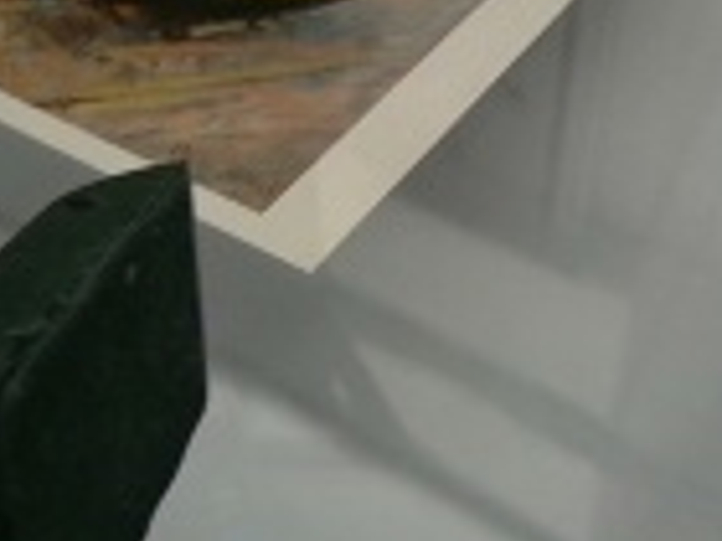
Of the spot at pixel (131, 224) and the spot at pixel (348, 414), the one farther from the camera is the spot at pixel (348, 414).
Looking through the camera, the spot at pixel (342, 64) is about 178 mm away.
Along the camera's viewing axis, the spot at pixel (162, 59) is 186 mm out.
